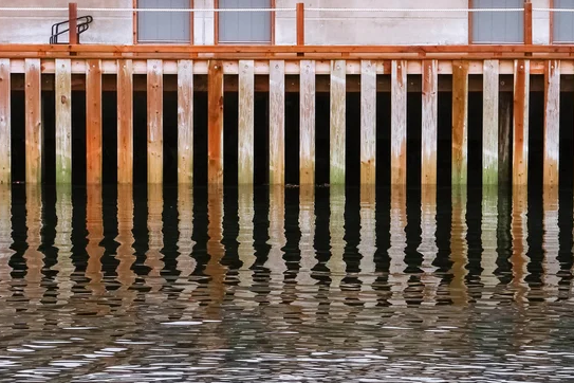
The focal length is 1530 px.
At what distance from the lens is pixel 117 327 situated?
11.6m

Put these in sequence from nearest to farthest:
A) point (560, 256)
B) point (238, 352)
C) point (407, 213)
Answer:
point (238, 352)
point (560, 256)
point (407, 213)

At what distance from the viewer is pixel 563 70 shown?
24111 mm

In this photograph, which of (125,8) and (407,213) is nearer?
(407,213)

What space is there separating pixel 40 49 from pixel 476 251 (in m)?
9.96

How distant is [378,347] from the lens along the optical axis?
1092 centimetres

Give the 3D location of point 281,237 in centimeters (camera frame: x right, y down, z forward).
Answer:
(-6, 53, 1763)

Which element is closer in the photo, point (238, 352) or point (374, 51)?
point (238, 352)

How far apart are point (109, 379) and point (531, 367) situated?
9.28 feet

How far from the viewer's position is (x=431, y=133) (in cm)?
2399

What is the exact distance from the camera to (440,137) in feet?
99.6

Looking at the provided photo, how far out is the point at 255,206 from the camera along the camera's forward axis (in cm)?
2161

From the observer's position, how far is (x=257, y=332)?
11.4 m

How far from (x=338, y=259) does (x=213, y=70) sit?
29.7 feet

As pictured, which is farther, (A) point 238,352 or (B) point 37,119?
(B) point 37,119

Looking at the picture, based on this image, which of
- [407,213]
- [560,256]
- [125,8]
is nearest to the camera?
[560,256]

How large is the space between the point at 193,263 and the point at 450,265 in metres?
2.55

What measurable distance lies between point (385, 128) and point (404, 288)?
16409 millimetres

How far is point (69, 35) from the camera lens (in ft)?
82.9

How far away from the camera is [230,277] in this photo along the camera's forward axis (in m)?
14.2

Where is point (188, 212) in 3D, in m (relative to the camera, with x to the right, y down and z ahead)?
(-1.33, 0.28, 20.77)

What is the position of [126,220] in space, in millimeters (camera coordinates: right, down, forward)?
(-2050, 371, 19528)

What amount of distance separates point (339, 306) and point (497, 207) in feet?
30.8
